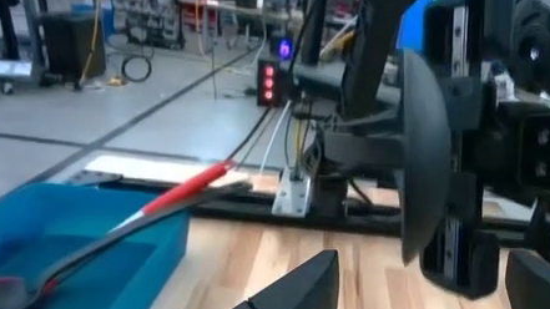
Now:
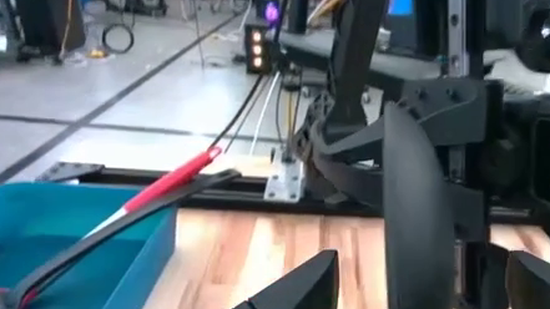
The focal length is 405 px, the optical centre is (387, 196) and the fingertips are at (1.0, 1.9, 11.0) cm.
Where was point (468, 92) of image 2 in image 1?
[466, 88]
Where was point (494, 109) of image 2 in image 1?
[488, 103]
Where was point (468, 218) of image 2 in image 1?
[461, 197]
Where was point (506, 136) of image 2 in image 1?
[498, 128]
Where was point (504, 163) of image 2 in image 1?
[495, 151]
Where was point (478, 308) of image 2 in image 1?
[467, 286]
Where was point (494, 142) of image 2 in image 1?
[487, 132]
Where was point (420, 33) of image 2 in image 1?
[428, 45]
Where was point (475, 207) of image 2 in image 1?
[469, 187]
